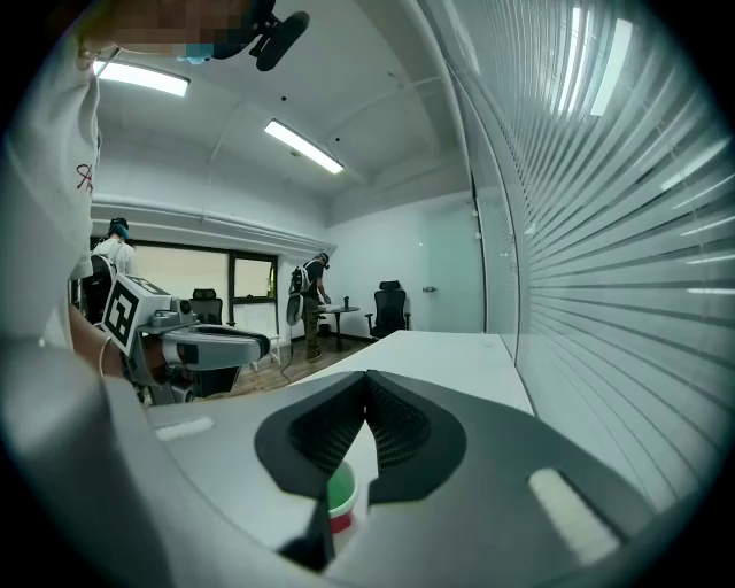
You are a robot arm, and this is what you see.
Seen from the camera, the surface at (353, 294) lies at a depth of 11.5 feet.
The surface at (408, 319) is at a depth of 8.2 feet.
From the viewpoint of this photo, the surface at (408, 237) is 9.3 feet away.
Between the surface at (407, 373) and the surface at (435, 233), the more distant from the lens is the surface at (435, 233).
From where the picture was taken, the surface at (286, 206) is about 10.3 feet away.
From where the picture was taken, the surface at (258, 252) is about 9.9 feet away.
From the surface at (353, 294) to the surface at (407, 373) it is 9.9 feet.
